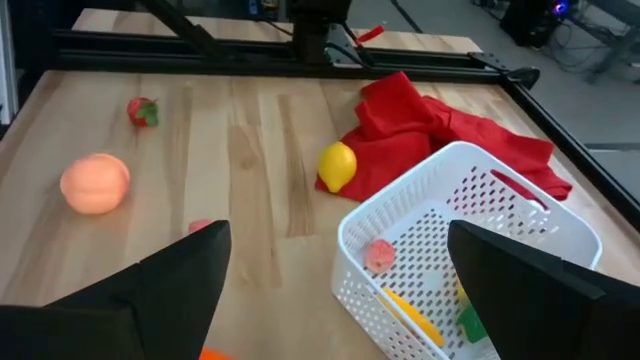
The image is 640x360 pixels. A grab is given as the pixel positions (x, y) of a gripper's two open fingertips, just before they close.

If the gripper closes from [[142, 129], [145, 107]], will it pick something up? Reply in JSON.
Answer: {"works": true}

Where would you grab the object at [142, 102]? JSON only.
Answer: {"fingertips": [[119, 112], [169, 115]]}

